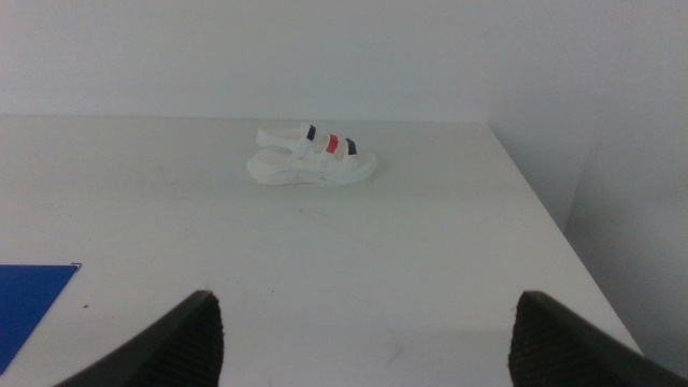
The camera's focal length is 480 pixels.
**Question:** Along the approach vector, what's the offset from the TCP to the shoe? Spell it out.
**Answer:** thirty-six centimetres

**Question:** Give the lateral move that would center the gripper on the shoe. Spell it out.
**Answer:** four centimetres left

